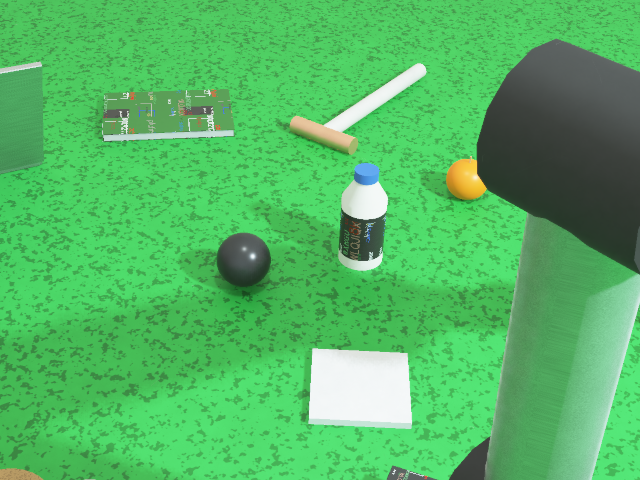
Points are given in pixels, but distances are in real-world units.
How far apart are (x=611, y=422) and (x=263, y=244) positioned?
1.460 feet

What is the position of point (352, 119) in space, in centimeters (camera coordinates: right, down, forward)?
(5.1, -18.9, 150.1)

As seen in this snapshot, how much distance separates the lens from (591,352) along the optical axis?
578 mm

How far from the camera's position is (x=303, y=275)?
3.947ft

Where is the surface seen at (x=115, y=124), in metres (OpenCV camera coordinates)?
(-0.314, -0.177, 1.469)

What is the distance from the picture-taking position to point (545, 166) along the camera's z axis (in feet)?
1.67

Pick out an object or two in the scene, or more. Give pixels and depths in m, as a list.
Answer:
- tile [360, 389]: 1.031 m
- bottle [363, 220]: 1.171 m

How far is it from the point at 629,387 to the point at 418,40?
92.5cm

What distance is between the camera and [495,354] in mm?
1097

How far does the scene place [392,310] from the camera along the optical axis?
1.15 m

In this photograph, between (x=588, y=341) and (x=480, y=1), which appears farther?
(x=480, y=1)

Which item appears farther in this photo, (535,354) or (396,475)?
(396,475)

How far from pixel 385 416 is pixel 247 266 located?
0.26 metres

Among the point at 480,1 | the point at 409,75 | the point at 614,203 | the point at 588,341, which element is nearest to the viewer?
the point at 614,203

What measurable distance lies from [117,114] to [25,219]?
0.28 meters

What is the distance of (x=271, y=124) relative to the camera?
1515mm

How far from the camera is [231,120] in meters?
1.49

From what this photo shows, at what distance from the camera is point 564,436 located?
2.046ft
